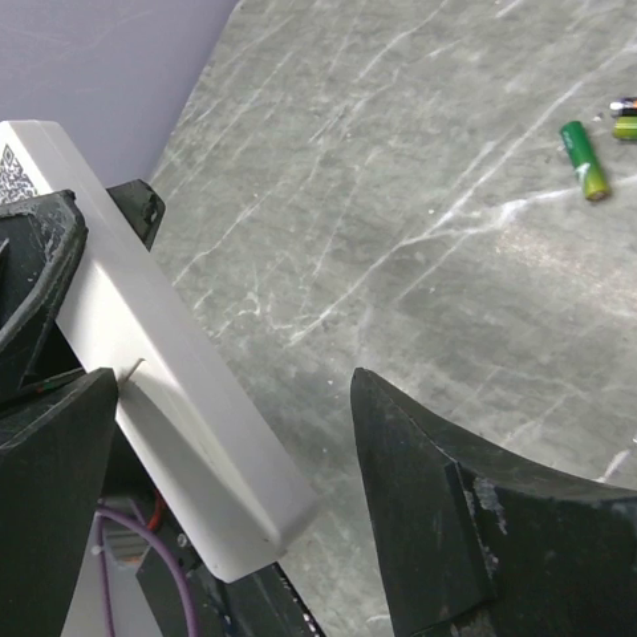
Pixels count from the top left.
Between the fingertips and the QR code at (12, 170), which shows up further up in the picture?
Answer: The QR code at (12, 170) is further up in the picture.
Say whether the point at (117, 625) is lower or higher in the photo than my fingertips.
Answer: In the photo, the point at (117, 625) appears lower than the fingertips.
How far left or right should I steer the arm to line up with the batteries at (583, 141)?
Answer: 171 mm right to line up with the batteries at (583, 141).
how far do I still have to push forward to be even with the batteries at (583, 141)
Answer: Close to 152 mm.
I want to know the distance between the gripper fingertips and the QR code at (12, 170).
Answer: roughly 93 mm
